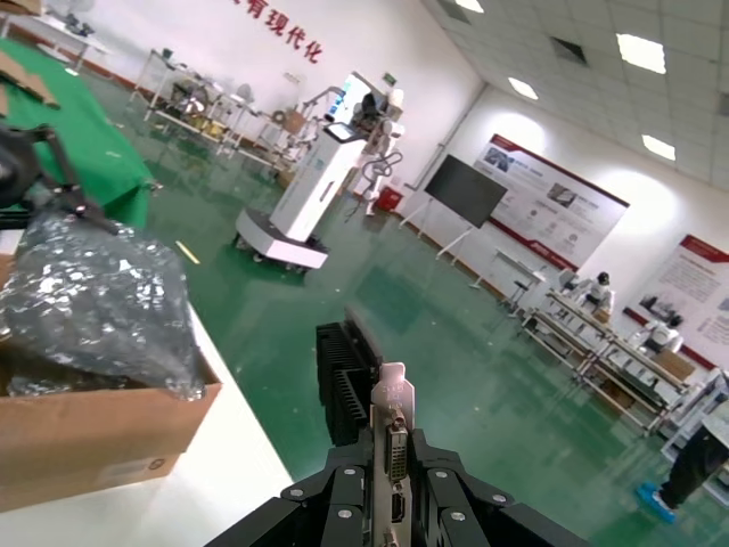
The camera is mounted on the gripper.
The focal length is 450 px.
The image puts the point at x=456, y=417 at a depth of 9.8 feet.
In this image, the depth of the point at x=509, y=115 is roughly 25.0 feet.
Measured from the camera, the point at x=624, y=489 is 11.9 feet away.
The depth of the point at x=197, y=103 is 18.4 feet.
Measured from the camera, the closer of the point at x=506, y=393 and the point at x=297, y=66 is the point at x=506, y=393.
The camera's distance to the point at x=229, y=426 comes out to 2.4 feet.
